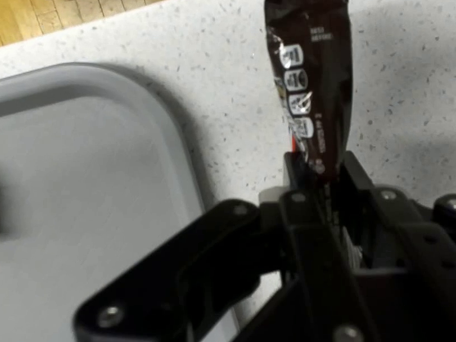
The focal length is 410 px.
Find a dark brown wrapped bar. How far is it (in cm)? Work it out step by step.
Location: (312, 66)
Opposite edges: (282, 104), (351, 99)
Size in the image = sqrt((351 - 282)**2 + (104 - 99)**2) = 69 px
True size ~ 2.3 cm
Distance = focal length * true size / size in the image = 410 * 2.3 / 69 = 13.7 cm
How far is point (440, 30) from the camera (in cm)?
21.8
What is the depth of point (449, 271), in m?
0.084
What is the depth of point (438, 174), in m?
0.239
